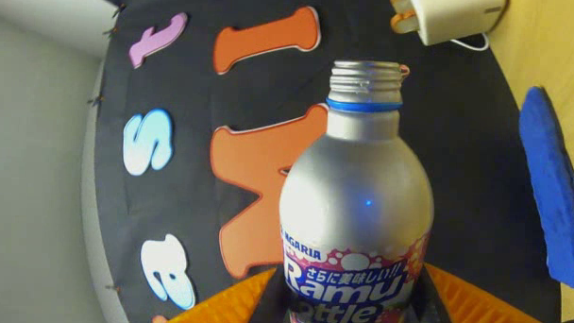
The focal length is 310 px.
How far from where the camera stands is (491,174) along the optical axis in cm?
46.1

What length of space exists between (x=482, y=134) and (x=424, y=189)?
51.6 cm

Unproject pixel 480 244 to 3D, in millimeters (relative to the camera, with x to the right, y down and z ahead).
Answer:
(329, 173, 433)

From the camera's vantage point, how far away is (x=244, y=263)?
0.597m

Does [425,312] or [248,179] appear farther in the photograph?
[248,179]

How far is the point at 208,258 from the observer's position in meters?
0.642

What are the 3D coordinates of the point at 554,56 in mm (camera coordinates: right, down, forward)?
(337, -154, 251)

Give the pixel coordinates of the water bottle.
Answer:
(356, 216)

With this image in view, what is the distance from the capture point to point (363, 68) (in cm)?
8.8

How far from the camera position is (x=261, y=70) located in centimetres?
68.3

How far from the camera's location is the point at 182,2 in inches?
30.02

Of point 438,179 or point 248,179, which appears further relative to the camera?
point 248,179

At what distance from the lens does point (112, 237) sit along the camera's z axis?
80.5 cm

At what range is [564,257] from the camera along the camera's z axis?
0.936 ft

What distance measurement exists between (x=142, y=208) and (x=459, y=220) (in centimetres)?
77.3

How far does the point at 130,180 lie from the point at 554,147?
0.989 m

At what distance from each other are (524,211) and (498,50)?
380 millimetres
